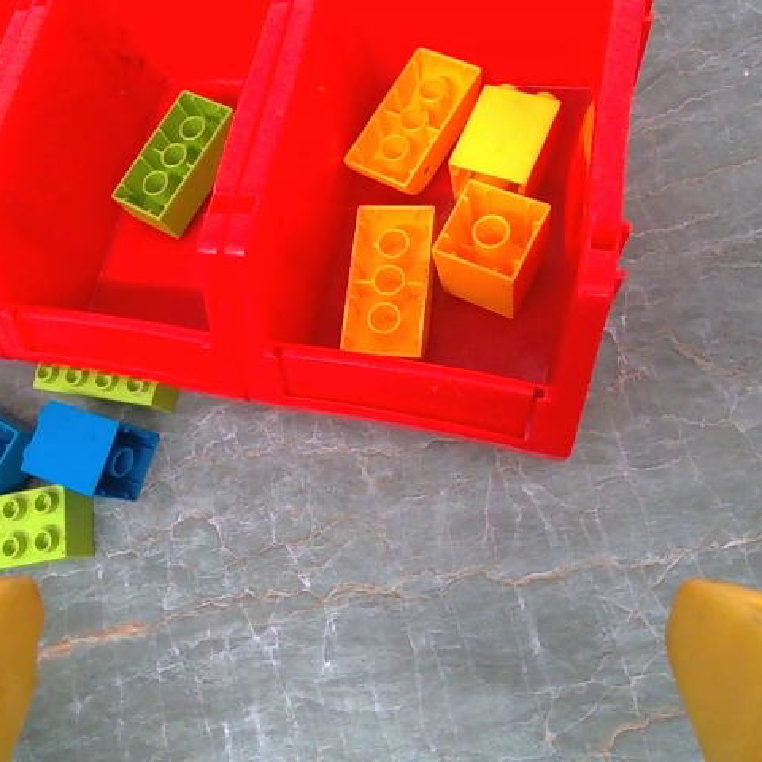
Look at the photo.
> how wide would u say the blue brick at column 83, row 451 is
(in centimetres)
Around 3.2cm, I'd say.
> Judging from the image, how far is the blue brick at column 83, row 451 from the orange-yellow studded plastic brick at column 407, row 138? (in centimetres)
They're about 18.7cm apart.
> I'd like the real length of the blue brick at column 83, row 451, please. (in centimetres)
Around 4.9cm, longest side.
